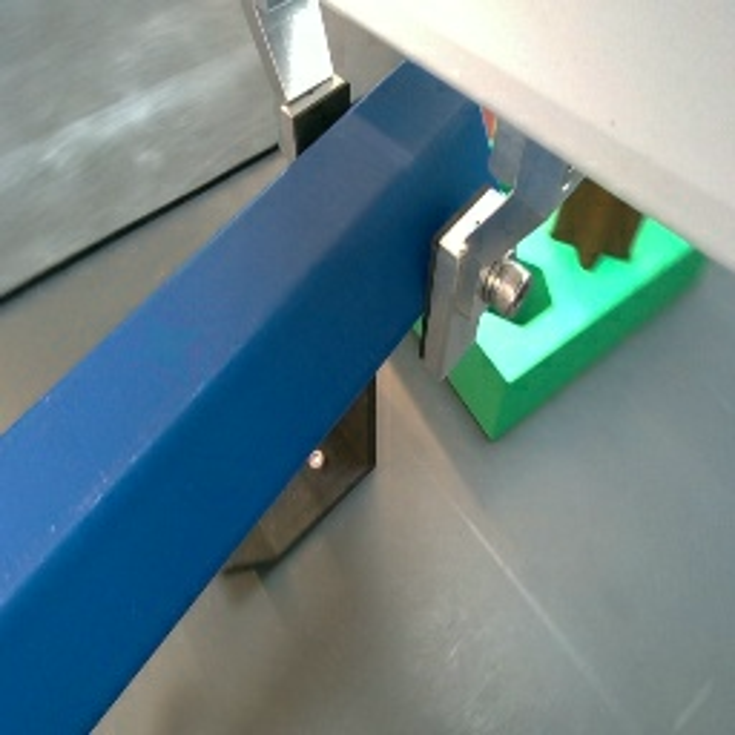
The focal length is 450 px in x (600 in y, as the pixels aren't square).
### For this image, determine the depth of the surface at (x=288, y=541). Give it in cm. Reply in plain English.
The surface at (x=288, y=541) appears at a camera distance of 26.5 cm.

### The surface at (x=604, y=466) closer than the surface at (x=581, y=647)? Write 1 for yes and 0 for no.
0

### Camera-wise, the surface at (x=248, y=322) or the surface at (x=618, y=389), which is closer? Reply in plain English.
Of the surface at (x=248, y=322) and the surface at (x=618, y=389), the shallower in depth is the surface at (x=248, y=322).

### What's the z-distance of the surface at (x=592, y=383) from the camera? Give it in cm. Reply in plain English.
The camera sees the surface at (x=592, y=383) at a depth of 32.1 cm.

